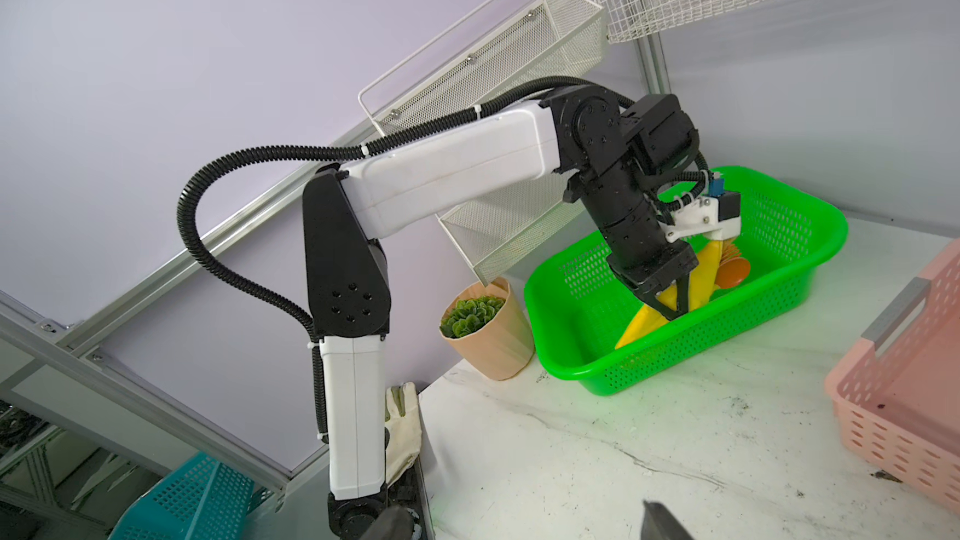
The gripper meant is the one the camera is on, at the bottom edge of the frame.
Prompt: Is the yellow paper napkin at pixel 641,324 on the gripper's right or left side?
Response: right

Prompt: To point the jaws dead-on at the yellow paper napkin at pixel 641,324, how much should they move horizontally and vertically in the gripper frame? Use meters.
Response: 0.158 to the right; 0.131 down

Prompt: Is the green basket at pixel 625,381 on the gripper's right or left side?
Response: right

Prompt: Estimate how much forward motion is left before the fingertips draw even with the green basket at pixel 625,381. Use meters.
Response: 0.332

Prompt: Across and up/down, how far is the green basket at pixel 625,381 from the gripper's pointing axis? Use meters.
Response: 0.145 to the right; 0.206 down

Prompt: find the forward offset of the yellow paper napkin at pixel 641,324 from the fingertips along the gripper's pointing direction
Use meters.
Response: 0.342

